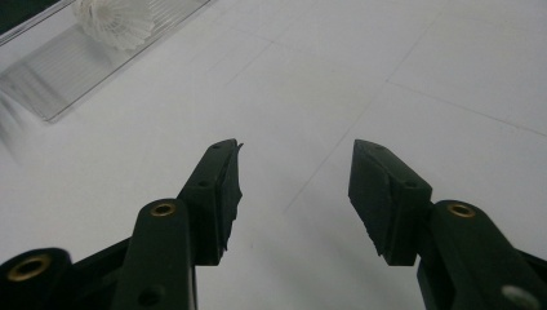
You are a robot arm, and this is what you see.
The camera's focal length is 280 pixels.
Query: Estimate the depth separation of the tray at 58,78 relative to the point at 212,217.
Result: 23.9 cm
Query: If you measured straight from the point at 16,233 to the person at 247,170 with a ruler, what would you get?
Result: Not in view
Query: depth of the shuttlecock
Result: 32.1 cm
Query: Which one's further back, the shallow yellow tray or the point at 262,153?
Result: Not in this picture
